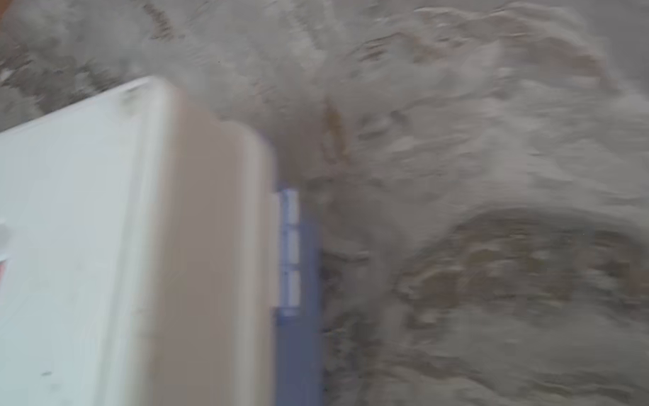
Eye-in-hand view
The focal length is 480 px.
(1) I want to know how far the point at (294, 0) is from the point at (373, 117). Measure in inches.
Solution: 5.2 in
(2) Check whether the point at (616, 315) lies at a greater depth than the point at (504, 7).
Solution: no
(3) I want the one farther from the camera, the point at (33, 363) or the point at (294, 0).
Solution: the point at (294, 0)
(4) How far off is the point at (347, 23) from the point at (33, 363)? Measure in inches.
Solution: 10.4 in
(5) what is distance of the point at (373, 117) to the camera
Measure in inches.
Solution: 11.1 in
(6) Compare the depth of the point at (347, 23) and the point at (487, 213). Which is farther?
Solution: the point at (347, 23)
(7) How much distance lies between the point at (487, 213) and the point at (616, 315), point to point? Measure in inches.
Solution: 2.6 in
